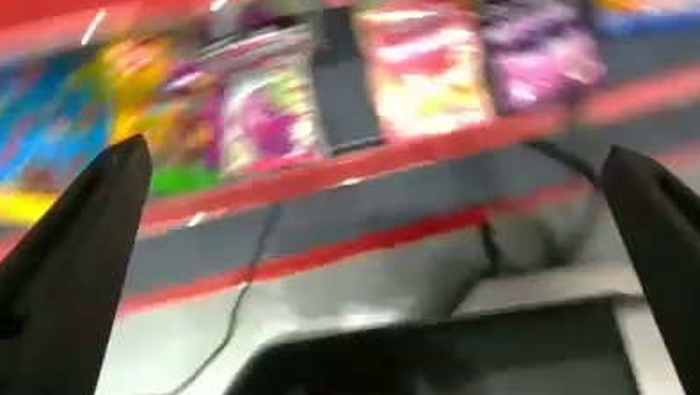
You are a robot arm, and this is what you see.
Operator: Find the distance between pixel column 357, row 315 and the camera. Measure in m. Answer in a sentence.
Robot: The depth of pixel column 357, row 315 is 1.072 m.
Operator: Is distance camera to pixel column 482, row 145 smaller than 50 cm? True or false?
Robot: false
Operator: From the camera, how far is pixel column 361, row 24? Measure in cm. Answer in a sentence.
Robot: The camera sees pixel column 361, row 24 at a depth of 59.7 cm.
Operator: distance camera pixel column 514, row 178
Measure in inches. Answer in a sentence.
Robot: From the lens, pixel column 514, row 178 is about 40.3 in away.
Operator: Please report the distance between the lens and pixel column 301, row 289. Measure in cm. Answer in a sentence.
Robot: Pixel column 301, row 289 appears at a camera distance of 106.8 cm.
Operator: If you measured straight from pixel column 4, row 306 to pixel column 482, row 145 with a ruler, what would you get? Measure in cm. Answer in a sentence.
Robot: The actual distance between pixel column 4, row 306 and pixel column 482, row 145 is close to 60.1 cm.
